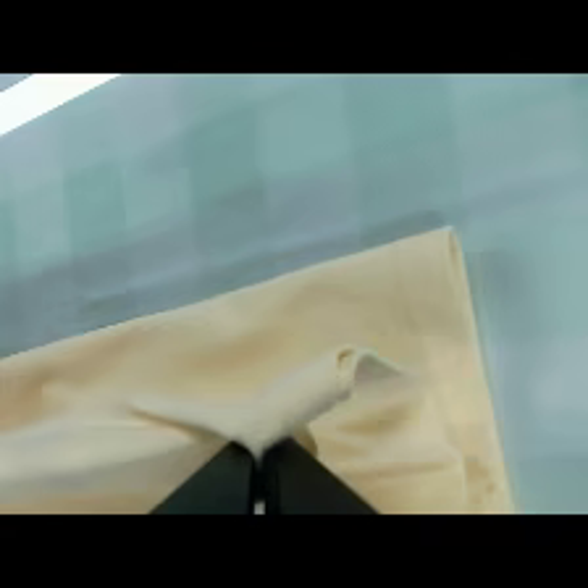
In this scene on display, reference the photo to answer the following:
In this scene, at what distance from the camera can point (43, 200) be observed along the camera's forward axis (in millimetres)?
325

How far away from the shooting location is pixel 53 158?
0.322 metres

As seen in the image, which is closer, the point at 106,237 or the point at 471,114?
the point at 471,114

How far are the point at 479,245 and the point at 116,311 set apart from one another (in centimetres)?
17.2

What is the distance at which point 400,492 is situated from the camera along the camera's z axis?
8.42 inches

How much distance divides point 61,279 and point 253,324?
12.8cm

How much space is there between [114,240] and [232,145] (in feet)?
0.257

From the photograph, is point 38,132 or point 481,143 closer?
point 481,143

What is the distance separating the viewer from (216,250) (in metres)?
0.271

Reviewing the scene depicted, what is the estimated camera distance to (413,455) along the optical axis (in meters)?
0.213

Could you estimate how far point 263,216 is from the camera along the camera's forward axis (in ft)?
0.850

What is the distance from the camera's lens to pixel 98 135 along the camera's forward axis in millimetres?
306

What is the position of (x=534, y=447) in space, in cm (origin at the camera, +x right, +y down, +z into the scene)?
(9.5, 4.1, 20.5)

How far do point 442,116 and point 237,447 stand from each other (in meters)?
0.143

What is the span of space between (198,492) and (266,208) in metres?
0.148

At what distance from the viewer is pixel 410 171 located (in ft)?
0.747

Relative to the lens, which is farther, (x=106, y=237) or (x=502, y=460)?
(x=106, y=237)

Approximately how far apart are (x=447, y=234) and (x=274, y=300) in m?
0.070

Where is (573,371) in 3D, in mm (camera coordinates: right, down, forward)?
(106, 15, 200)

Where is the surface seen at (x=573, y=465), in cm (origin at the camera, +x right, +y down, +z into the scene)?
(10.5, 4.6, 19.9)

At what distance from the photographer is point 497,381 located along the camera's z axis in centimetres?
21.3
